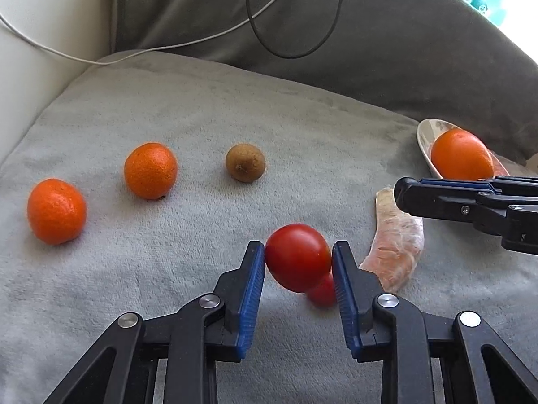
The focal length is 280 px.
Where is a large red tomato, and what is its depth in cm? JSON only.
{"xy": [298, 257], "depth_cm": 11.5}
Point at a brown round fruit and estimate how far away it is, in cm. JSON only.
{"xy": [245, 162], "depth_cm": 18.6}
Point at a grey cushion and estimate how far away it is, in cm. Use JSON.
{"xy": [170, 104], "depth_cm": 22.8}
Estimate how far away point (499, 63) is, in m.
0.324
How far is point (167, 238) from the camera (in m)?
0.149
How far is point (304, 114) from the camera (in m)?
0.282
